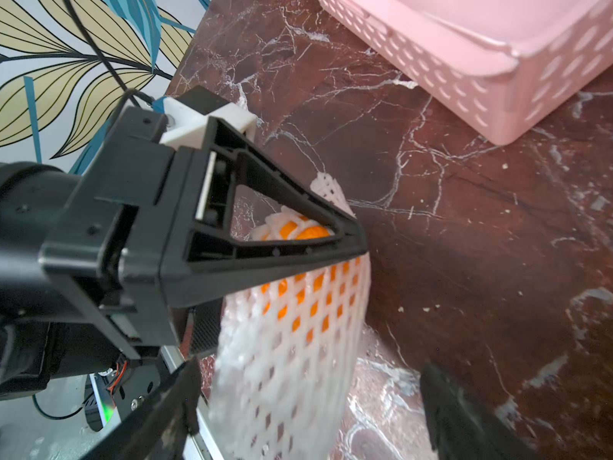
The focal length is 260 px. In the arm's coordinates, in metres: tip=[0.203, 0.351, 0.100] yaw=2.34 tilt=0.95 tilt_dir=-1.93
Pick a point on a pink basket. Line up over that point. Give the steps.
Pink basket: pixel (502, 58)
Going straight down, the gripper lands at: (343, 365)
Offset right in the picture ≈ 0.080 m
Offset up in the picture ≈ 0.100 m
Picture right, in the arm's axes = (cos(yaw), sin(yaw)) = (cos(2.34), sin(2.34)) = (-0.696, 0.718)
Picture up, in the arm's axes = (-sin(yaw), cos(yaw)) = (-0.718, -0.696)
Move = offset right · picture right + offset up · picture up = 0.080 · (-0.696, 0.718) + 0.100 · (-0.718, -0.696) = (-0.127, -0.012) m
New position = tip + move = (0.203, 0.351) + (-0.127, -0.012) = (0.076, 0.339) m
Length of the move = √((-0.127)² + (-0.012)²) = 0.128 m
Lined up already (within 0.02 m)? 0.128 ≥ 0.02, so no
